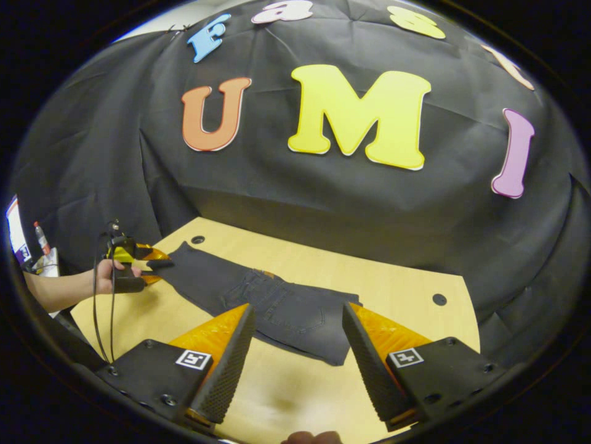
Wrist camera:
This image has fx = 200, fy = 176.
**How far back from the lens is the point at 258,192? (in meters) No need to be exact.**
0.64m.

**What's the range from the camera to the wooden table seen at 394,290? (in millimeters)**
534mm.

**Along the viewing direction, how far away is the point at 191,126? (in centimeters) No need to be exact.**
62cm.

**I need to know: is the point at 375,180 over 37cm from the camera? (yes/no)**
Yes.

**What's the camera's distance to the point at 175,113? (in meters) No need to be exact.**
0.61m.

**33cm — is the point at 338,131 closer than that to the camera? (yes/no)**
No.

